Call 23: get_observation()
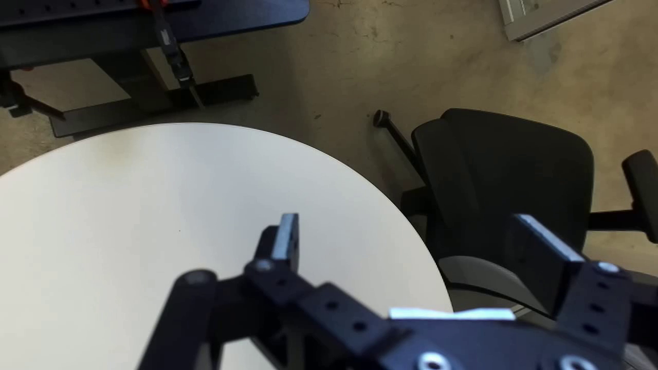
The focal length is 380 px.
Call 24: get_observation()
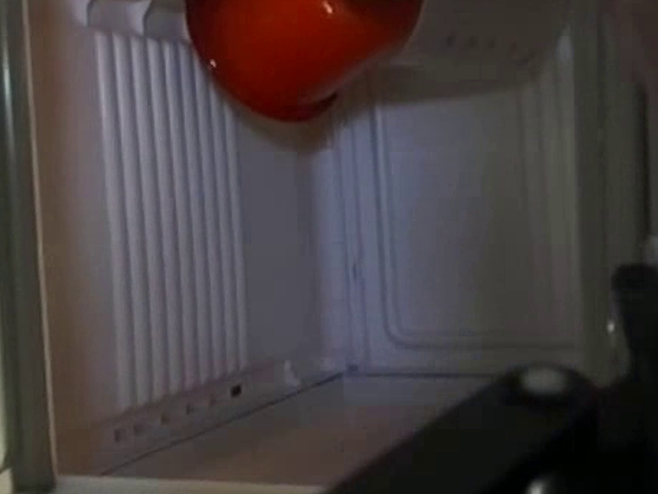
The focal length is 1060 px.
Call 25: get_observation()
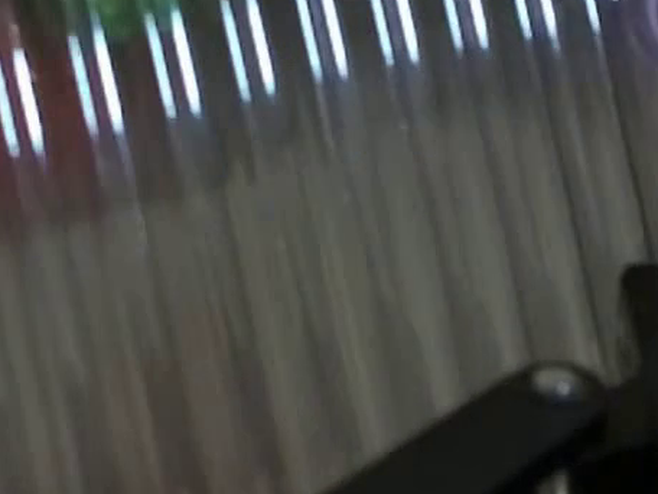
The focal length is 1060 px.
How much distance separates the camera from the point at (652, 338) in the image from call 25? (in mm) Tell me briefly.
Around 136 mm.
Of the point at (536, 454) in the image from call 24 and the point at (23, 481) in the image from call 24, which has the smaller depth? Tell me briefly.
Going with the point at (536, 454) in the image from call 24.
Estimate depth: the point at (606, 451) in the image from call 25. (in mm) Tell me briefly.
It's 120 mm away.
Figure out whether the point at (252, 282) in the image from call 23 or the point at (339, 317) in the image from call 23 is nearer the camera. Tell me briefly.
The point at (339, 317) in the image from call 23 is closer.
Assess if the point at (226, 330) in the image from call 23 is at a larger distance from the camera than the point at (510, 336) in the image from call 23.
yes
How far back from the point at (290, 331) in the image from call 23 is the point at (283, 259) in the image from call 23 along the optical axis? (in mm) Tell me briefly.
25 mm more distance.
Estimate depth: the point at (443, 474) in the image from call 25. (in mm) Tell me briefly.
It's 107 mm away.
